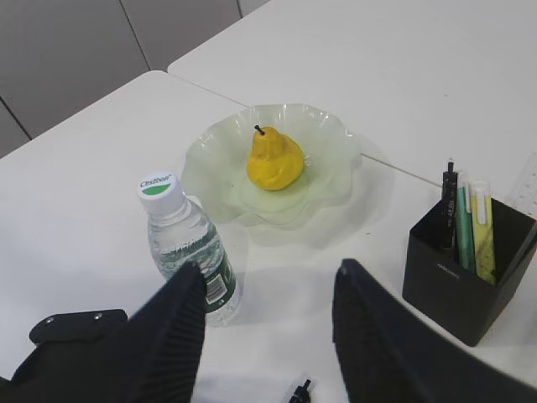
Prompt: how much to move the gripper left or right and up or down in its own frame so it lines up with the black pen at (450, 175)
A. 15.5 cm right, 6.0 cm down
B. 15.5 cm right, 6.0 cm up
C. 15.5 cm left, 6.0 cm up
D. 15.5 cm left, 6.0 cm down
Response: A

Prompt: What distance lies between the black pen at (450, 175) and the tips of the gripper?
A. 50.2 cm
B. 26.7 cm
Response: B

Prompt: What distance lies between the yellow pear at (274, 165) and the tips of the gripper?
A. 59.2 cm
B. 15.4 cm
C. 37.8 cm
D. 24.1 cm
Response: C

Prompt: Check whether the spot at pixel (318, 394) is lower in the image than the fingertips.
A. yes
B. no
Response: A

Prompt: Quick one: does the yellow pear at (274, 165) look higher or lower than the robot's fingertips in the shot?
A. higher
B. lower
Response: A

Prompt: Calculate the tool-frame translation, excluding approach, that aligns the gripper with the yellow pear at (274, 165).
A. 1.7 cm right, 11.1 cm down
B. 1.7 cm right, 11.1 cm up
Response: A

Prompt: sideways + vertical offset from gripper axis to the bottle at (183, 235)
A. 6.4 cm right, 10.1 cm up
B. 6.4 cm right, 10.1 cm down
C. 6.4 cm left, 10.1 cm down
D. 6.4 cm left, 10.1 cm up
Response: C

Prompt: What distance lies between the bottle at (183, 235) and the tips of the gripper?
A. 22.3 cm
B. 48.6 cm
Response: A

